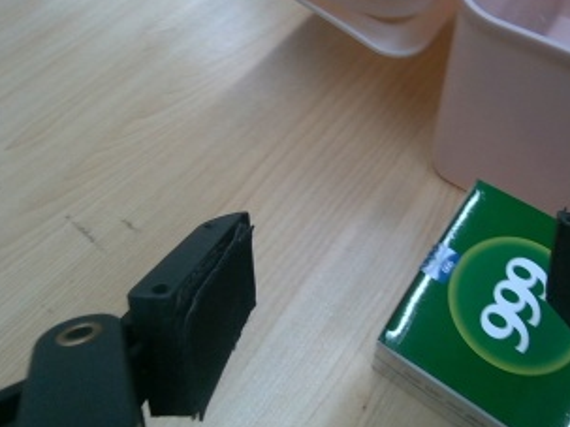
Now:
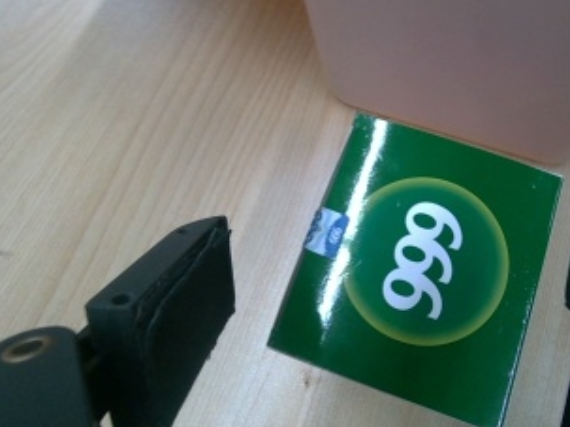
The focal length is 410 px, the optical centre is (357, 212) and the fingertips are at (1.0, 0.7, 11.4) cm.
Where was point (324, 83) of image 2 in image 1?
[428, 157]
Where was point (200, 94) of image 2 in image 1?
[323, 143]
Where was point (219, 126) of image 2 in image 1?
[333, 171]
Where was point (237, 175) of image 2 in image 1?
[340, 214]
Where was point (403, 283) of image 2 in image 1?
[498, 316]
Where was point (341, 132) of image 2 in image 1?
[435, 199]
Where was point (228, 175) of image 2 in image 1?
[332, 212]
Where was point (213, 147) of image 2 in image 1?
[325, 186]
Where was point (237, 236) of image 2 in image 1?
[331, 262]
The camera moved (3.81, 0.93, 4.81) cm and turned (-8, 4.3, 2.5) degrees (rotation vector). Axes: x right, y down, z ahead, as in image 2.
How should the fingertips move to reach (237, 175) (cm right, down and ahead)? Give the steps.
Same point in image 1: (340, 214)
Lens distortion: small
Without the rotation = (340, 214) rotated by (8, -4.3, -2.5) degrees = (308, 158)
Shift in x = 308 - 237 = 71 px
Pixels from centre = 308 - 357 = -49 px
Depth = (focal length × move right - pixels from centre × move ahead) / shift = (410 × 3.81 - (-49) × 4.81) / 71 = (1562.1 - (-235.69)) / 71 = 1797.79 / 71 = 25.3 cm
Right of the camera = (x - centre x) × depth / focal length = (237 - 357) × 25.3 / 410 = -7.4 cm
Down from the camera = (y - centre y) × depth / focal length = (175 - 212) × 25.3 / 410 = -2.3 cm
Offset = (right, down, depth) - fingertips = (-7.4, -2.3, 25.3) - (1.0, 0.7, 11.4) = (-8.4, -3.0, 13.9) cm
Between the fingers? no
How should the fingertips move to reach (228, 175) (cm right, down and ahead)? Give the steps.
Same point in image 1: (332, 212)
Lens distortion: small
Without the rotation = (332, 212) rotated by (8, -4.3, -2.5) degrees = (299, 156)
Shift in x = 299 - 228 = 71 px
Pixels from centre = 299 - 357 = -58 px
Depth = (focal length × move right - pixels from centre × move ahead) / shift = (410 × 3.81 - (-58) × 4.81) / 71 = (1562.1 - (-278.98)) / 71 = 1841.08 / 71 = 25.9 cm
Right of the camera = (x - centre x) × depth / focal length = (228 - 357) × 25.9 / 410 = -8.1 cm
Down from the camera = (y - centre y) × depth / focal length = (175 - 212) × 25.9 / 410 = -2.3 cm
Offset = (right, down, depth) - fingertips = (-8.1, -2.3, 25.9) - (1.0, 0.7, 11.4) = (-9.1, -3.0, 14.5) cm
Between the fingers? no
